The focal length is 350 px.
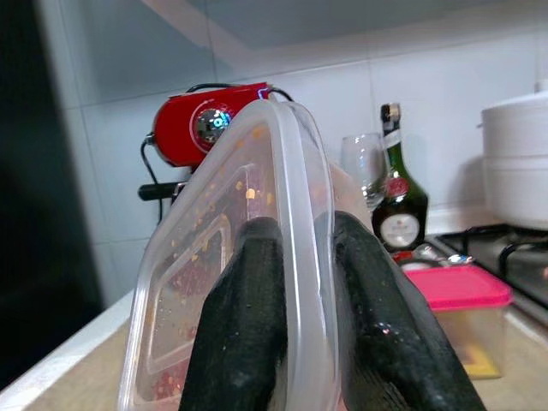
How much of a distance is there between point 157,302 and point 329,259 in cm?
16.5

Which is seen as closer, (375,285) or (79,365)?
(375,285)

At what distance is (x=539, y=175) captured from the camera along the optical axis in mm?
432

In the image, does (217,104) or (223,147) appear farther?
(217,104)

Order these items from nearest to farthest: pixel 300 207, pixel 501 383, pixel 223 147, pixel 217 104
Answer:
pixel 300 207 → pixel 223 147 → pixel 501 383 → pixel 217 104

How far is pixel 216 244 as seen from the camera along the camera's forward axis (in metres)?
0.176

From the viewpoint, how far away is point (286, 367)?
0.063 meters

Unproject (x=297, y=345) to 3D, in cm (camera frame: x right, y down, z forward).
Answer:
(0.5, 2.7, 6.5)

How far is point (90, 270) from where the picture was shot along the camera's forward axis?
72.2 cm

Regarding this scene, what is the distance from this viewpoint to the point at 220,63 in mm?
679

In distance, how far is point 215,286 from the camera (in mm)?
69

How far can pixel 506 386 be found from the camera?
23.9 centimetres

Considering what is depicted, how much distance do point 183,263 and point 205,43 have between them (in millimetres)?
589

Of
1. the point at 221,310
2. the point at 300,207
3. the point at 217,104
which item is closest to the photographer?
the point at 221,310

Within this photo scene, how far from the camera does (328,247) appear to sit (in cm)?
7.7

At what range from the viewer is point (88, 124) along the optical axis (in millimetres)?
730

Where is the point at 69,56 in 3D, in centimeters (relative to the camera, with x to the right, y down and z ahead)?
(-41.5, -29.6, 71.4)

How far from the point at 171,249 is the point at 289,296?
159 mm

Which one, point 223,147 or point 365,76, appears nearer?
point 223,147

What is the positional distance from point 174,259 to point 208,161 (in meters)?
0.071

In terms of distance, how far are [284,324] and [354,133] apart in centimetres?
61.1

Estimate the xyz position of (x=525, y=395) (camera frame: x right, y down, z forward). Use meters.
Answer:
(0.168, 0.130, 0.231)
